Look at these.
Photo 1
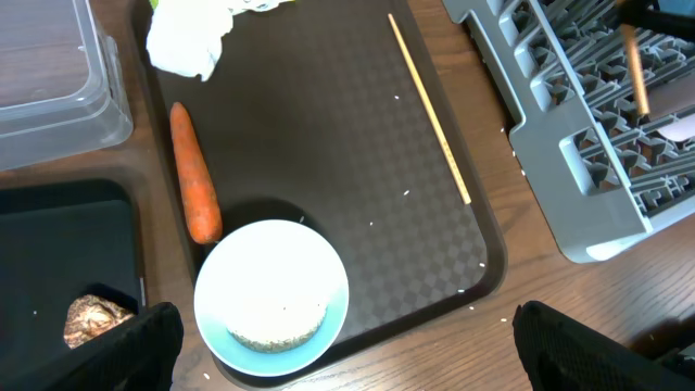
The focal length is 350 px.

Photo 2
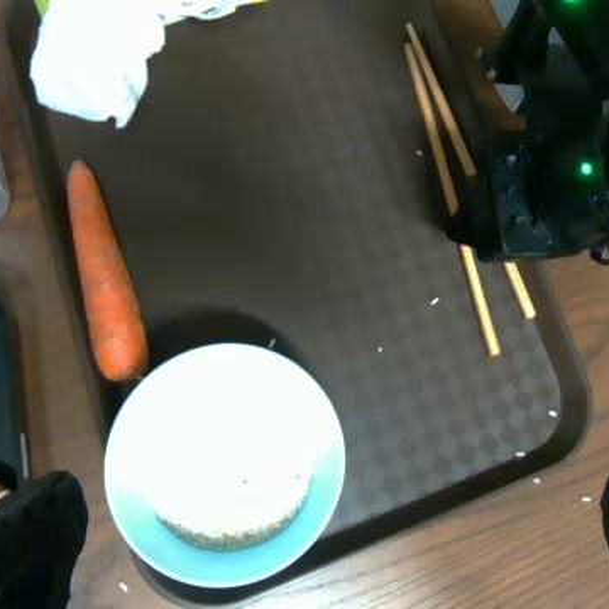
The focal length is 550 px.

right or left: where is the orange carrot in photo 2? left
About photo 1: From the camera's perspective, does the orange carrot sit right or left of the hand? left
